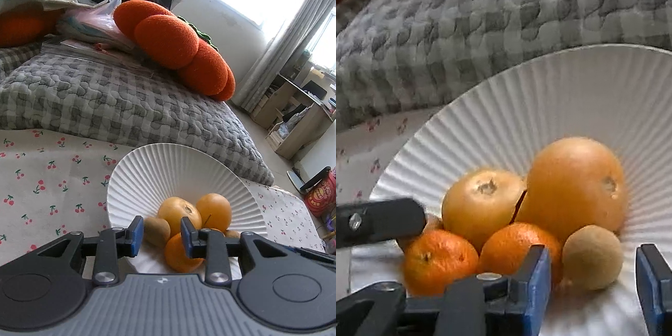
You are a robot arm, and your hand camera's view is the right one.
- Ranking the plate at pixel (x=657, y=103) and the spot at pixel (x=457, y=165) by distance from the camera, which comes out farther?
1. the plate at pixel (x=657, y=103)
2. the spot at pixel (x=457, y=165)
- 2.
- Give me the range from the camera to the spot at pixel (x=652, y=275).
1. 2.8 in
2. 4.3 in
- 2.
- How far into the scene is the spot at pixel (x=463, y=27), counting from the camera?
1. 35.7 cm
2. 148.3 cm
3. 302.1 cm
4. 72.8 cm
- 1.
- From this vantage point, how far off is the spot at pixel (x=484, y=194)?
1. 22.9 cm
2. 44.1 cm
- 1.
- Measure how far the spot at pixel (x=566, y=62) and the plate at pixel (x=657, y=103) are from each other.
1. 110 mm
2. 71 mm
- 2.
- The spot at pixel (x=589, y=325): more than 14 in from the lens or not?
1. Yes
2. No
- 2.
